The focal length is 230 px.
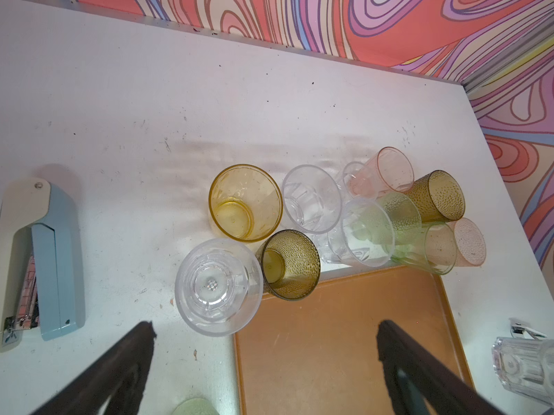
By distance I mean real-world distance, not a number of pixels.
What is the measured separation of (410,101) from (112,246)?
0.662 m

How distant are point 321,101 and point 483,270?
1.523 ft

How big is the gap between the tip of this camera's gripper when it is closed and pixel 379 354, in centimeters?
4.8

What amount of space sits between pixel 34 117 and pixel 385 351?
417 millimetres

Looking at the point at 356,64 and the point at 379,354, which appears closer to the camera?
the point at 379,354

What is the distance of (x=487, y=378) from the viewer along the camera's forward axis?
0.427 m

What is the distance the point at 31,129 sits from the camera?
267 mm

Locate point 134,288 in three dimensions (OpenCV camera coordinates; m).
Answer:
(-0.167, 0.089, 0.266)

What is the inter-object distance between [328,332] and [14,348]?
1.157 feet

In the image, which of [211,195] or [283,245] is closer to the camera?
[211,195]

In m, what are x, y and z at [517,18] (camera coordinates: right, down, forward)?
(0.552, -0.408, 0.558)

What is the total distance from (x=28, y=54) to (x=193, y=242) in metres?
0.320

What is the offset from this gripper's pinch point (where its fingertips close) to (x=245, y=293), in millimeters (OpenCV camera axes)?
(-30, 40, 166)

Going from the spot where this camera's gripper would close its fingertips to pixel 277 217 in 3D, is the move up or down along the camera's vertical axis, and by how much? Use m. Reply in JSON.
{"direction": "up", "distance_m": 0.039}

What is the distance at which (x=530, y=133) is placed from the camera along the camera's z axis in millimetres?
623

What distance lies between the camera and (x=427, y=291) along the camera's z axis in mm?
427

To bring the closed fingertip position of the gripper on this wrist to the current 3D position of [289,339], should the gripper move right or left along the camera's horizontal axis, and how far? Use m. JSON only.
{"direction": "right", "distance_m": 0.022}

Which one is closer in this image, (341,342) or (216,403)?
(216,403)

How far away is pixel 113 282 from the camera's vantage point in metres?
0.259

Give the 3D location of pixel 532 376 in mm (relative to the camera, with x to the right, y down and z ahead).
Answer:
(346, 215, 338)

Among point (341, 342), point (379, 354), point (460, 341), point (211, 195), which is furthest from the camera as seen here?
point (460, 341)

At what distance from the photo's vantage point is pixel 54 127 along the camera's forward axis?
276 mm

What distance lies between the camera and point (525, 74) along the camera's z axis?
0.627 meters

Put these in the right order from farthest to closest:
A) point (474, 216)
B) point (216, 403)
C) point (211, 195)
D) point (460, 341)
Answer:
point (474, 216) → point (460, 341) → point (216, 403) → point (211, 195)

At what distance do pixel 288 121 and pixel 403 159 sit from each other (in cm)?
20.1

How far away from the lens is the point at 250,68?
16.48 inches

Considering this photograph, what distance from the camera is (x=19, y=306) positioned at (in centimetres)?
20.3
